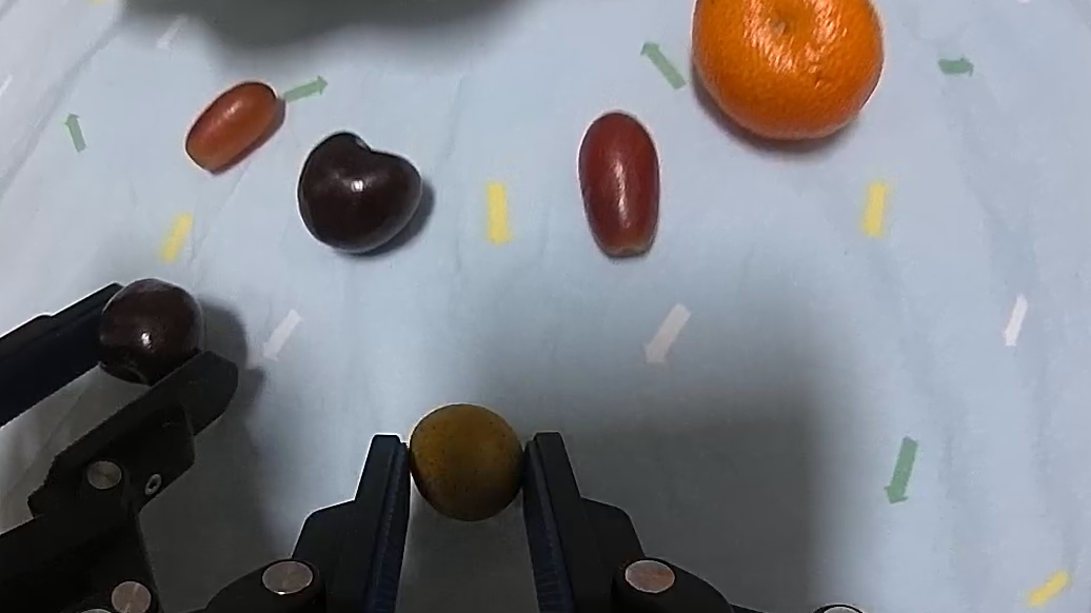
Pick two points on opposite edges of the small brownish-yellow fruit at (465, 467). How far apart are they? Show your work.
Physical size ≈ 2.2 cm
Edges: (465, 403), (465, 521)
Size in pixels = 521 - 403 = 118 px
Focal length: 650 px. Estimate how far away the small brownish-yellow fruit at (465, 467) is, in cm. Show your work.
Distance = focal length × physical size / size in pixels = 650 × 2.2 / 118 = 12.1 cm
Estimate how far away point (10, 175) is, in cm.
20.2
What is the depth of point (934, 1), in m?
0.144
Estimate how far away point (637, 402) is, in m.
0.143
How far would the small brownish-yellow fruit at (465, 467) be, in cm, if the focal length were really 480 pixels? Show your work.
Distance = focal length × physical size / size in pixels = 480 × 2.2 / 118 = 8.9 cm
